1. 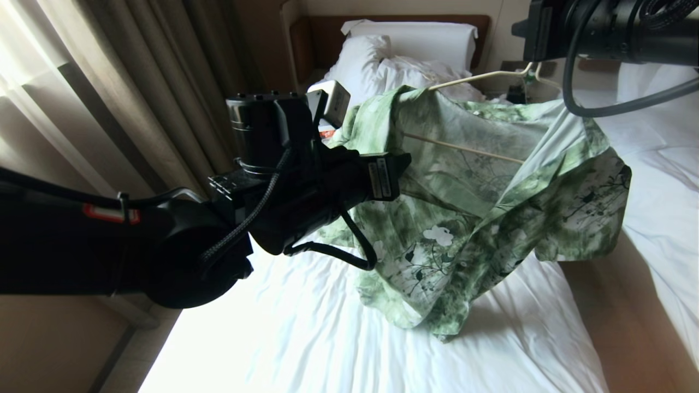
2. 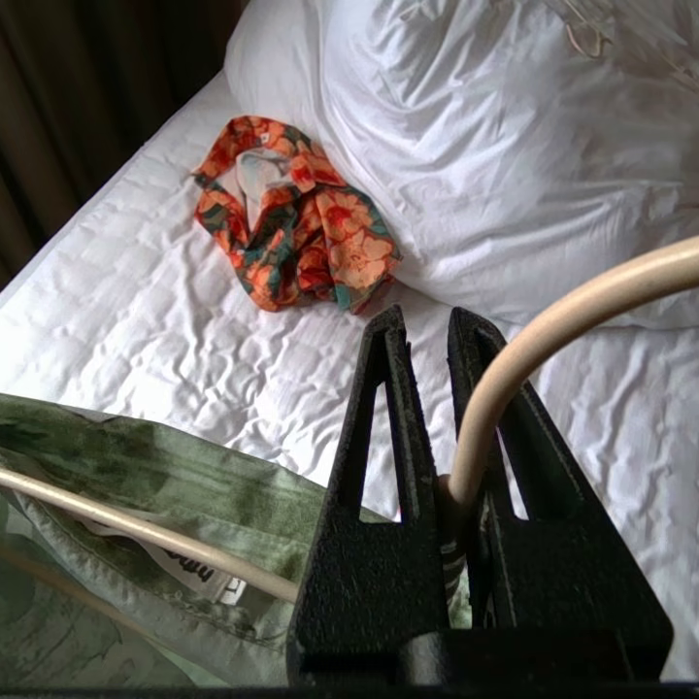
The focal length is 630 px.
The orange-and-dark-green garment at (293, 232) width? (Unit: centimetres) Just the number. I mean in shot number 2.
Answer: 23.5
